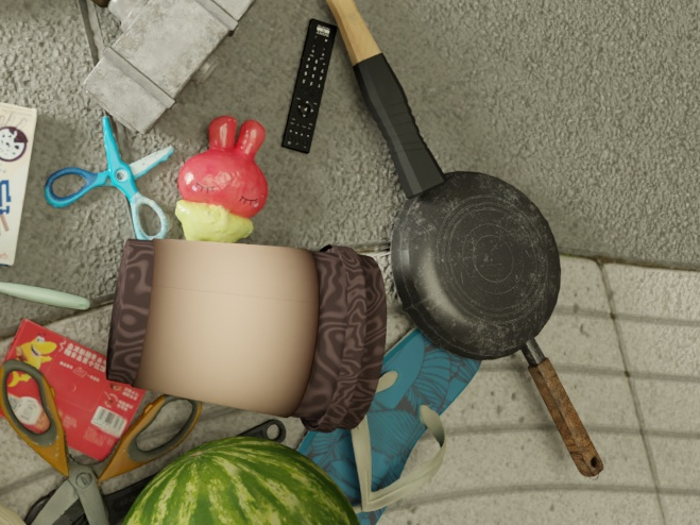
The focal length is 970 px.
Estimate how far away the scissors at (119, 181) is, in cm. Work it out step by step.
Edges: (46, 179), (168, 226)
Physical size parallel to the image plane ≈ 12.7 cm
Size in pixels = sqrt((168 - 46)^2 + (226 - 179)^2) = 131 px
Distance = focal length * physical size / size in pixels = 970 * 12.7 / 131 = 94.0 cm
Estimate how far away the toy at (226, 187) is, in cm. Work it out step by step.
Edges: (221, 116), (221, 242)
Physical size parallel to the image plane ≈ 12.4 cm
Size in pixels = 242 - 116 = 126 px
Distance = focal length * physical size / size in pixels = 970 * 12.4 / 126 = 95.5 cm
